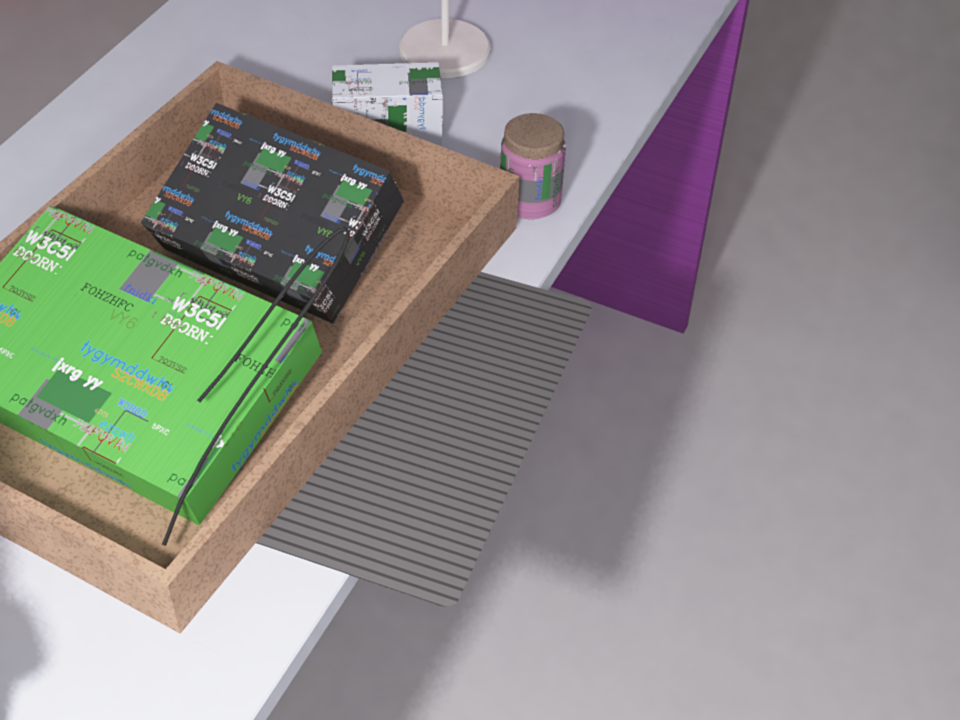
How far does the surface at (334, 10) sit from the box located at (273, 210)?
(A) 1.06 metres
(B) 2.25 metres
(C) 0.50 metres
(C) 0.50 metres
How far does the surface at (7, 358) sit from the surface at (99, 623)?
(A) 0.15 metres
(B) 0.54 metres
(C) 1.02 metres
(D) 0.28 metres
(D) 0.28 metres
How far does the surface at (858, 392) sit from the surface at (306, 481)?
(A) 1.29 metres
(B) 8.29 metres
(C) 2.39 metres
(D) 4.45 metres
(A) 1.29 metres
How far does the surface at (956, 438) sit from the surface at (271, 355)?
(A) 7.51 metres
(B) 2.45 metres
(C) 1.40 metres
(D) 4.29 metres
(C) 1.40 metres
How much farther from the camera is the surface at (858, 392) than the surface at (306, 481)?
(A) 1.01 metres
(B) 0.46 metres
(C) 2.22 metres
(A) 1.01 metres
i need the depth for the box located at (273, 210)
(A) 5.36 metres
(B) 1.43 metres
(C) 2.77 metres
(B) 1.43 metres
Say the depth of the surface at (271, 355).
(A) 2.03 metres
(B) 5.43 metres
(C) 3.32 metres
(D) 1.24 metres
(D) 1.24 metres
